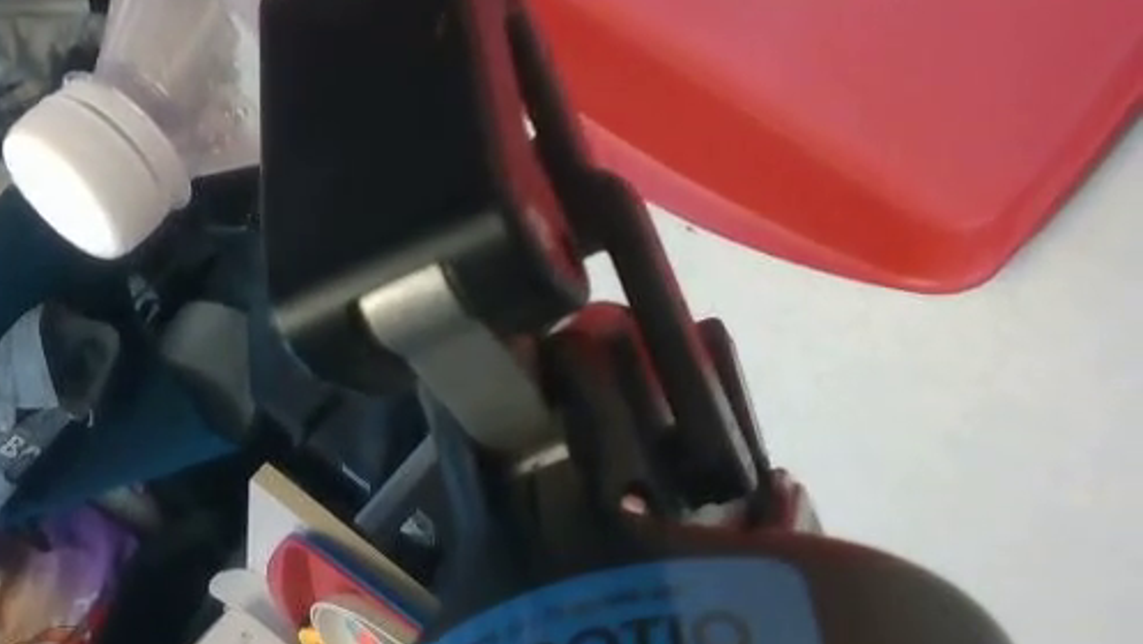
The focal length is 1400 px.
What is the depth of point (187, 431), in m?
2.17
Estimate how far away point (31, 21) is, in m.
2.31
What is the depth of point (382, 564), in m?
1.29
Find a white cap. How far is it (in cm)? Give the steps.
Pixel: (88, 157)
Edge pixels: (40, 103), (153, 231)
Apparent size = sqrt((153 - 40)^2 + (231 - 103)^2) = 171 px
Physical size: about 3.1 cm
Distance = focal length * physical size / apparent size = 1400 * 3.1 / 171 = 25.4 cm
